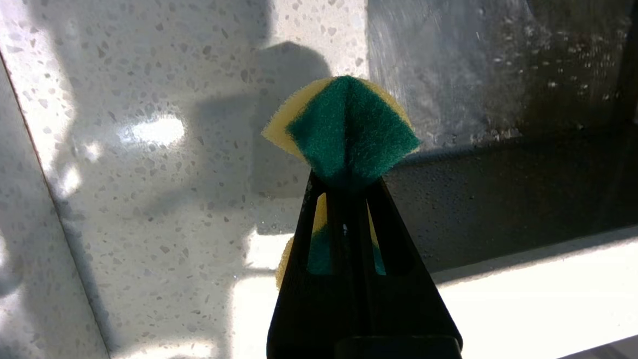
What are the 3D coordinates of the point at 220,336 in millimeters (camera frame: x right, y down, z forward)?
(-58, 91, 201)

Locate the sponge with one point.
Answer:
[346,127]

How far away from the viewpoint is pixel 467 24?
0.411m

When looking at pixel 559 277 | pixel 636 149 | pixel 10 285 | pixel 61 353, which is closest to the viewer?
pixel 10 285

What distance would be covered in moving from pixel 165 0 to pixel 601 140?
0.539 meters

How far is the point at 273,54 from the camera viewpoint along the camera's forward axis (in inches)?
6.36

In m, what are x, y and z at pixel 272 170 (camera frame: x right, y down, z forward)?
(-0.024, -0.005, 0.178)

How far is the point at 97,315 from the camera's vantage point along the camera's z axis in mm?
179

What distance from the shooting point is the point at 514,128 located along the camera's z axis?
0.466 meters

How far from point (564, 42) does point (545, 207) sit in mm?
260

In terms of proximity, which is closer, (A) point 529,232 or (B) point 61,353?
(B) point 61,353

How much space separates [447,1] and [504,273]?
0.999 feet

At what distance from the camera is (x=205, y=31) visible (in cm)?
15.2

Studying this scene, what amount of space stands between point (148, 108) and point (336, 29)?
9.3 centimetres

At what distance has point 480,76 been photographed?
0.434 meters

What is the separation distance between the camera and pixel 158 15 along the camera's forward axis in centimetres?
14.5

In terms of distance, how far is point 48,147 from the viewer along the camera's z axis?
0.492ft

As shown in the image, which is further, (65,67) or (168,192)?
(168,192)
